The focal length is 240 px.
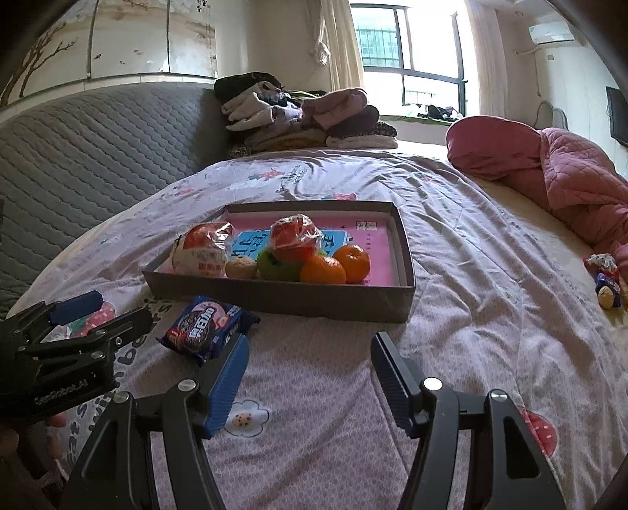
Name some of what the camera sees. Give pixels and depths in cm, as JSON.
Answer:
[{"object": "blue biscuit packet", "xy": [206, 324], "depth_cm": 17.6}, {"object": "pink floor", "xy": [382, 252], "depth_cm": 28.4}, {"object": "green apple", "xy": [277, 269], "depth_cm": 23.7}, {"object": "small round cake", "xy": [240, 268], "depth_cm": 23.8}]

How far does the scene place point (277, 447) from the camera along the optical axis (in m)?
0.12

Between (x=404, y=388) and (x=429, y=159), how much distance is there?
2.544 ft

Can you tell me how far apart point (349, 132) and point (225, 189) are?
0.83m

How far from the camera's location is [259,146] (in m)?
1.25

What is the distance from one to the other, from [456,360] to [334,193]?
427 millimetres

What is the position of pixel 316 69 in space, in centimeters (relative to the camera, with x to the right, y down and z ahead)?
(5.0, -231.0, 198.4)

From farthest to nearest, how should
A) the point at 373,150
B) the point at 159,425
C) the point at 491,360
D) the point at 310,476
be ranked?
1. the point at 373,150
2. the point at 491,360
3. the point at 310,476
4. the point at 159,425

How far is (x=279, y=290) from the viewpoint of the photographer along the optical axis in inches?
8.06

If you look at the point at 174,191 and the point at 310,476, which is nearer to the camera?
the point at 310,476

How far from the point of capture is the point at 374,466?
0.10 m

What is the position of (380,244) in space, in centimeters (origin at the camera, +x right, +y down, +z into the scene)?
(8.9, -3.9, 30.0)

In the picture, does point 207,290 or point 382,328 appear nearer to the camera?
point 382,328

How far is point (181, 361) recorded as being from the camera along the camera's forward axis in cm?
17.3

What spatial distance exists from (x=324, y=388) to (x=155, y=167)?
108.7 cm

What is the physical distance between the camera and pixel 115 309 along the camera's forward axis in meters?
0.23

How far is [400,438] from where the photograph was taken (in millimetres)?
114

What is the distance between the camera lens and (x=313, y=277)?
20.4 centimetres
